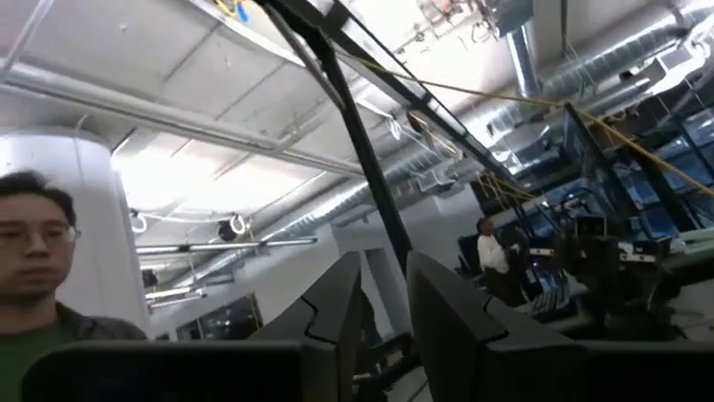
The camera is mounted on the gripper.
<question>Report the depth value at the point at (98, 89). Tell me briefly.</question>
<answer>2.35 m from the camera.</answer>
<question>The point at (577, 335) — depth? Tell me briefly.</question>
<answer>The depth is 1.03 m.</answer>
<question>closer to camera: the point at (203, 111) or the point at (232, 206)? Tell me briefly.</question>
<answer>The point at (203, 111) is the nearer one.</answer>
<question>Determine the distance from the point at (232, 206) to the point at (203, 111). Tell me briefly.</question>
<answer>Estimated: 1.90 m.</answer>
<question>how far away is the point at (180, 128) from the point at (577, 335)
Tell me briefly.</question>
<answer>Best guess: 2.90 m.</answer>
